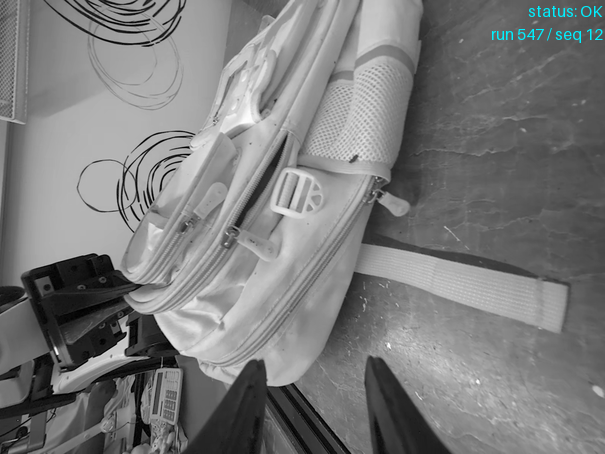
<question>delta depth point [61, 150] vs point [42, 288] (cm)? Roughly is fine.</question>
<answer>Approximately 34 cm</answer>
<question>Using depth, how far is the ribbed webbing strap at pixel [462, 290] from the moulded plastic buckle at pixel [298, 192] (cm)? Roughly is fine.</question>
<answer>Approximately 14 cm</answer>
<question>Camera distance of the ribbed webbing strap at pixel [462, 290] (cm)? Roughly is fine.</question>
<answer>Approximately 18 cm</answer>
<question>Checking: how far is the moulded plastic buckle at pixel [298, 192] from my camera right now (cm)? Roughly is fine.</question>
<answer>Approximately 19 cm</answer>
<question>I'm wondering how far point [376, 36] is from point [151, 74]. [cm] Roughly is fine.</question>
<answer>Approximately 68 cm</answer>
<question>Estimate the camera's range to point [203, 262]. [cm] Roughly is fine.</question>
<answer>Approximately 19 cm</answer>
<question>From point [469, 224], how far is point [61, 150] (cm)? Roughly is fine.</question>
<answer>Approximately 80 cm</answer>
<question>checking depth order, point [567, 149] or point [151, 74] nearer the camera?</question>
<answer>Point [567, 149]</answer>
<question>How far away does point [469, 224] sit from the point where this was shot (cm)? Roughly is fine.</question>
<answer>Approximately 18 cm</answer>
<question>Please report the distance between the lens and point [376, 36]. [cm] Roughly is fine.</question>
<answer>Approximately 19 cm</answer>
